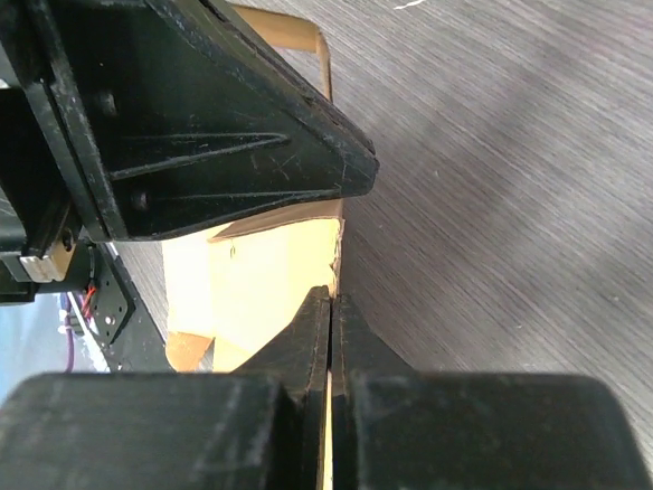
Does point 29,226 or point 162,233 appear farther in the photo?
point 162,233

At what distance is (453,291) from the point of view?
0.262 meters

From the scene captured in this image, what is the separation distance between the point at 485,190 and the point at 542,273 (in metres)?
0.056

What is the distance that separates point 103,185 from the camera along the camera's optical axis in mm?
113

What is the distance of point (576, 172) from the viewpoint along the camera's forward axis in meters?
0.221

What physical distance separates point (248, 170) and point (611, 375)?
201 millimetres

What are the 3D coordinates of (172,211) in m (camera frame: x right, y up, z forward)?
(-0.047, 0.010, 0.134)

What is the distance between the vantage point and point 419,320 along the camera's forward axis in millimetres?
274

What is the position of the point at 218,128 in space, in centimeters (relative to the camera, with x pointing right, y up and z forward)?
(-3.0, 3.2, 12.2)

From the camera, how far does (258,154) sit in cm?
13.1

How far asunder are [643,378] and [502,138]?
0.463ft

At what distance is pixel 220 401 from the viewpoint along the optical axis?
0.033 metres

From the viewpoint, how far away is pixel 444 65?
10.52 inches

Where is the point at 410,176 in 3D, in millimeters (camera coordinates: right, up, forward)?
(54, 44, 280)

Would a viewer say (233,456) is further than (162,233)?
No

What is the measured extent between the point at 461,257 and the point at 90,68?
0.213 meters

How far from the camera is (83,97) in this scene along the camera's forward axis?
0.323 feet

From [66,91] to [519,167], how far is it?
21.7 centimetres

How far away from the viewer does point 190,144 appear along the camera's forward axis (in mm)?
121

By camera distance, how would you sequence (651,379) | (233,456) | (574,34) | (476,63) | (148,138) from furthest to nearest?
(476,63) → (574,34) → (651,379) → (148,138) → (233,456)

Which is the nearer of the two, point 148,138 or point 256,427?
point 256,427

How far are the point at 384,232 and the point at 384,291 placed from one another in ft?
0.129

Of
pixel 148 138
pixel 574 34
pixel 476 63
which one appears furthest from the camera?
pixel 476 63
